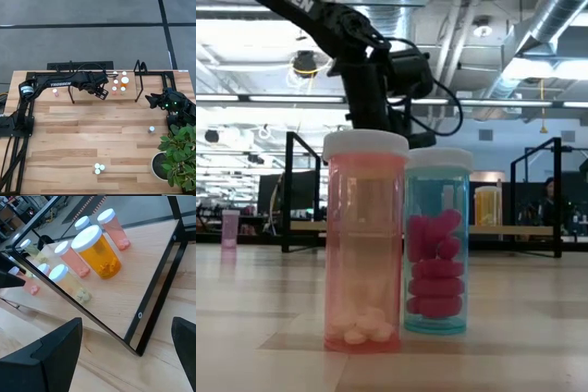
Give the straight-line distance between the larger-capped orange bottle at pixel <98, 250> and the tool tip. Measure in centimetres. Answer in JSON.
Answer:
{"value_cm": 12.5}
